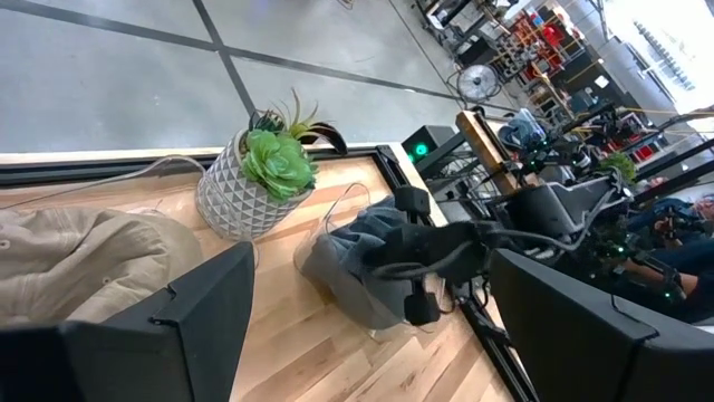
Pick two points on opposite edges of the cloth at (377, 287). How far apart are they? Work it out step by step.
True span: about 17.8 cm
Endpoints: (343, 226), (398, 322)
Span in the image = sqrt((398 - 343)^2 + (322 - 226)^2) = 111 px
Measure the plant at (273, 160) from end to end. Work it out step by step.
True span: about 10.2 cm
Endpoints: (253, 129), (296, 195)
Span in the image = sqrt((296 - 253)^2 + (195 - 129)^2) = 79 px
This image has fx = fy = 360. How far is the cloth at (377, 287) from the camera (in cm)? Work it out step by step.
Distance from the camera = focal length * true span / span in the image = 360 * 17.8 / 111 = 57.7 cm
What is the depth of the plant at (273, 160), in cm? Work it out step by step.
Distance from the camera = focal length * true span / span in the image = 360 * 10.2 / 79 = 46.5 cm
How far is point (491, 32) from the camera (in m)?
5.041
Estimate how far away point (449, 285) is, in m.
0.874
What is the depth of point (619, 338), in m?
0.065
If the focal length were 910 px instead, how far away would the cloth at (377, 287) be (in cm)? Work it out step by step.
Distance from the camera = focal length * true span / span in the image = 910 * 17.8 / 111 = 145.9 cm
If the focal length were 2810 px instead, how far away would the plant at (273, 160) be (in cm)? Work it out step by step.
Distance from the camera = focal length * true span / span in the image = 2810 * 10.2 / 79 = 362.8 cm
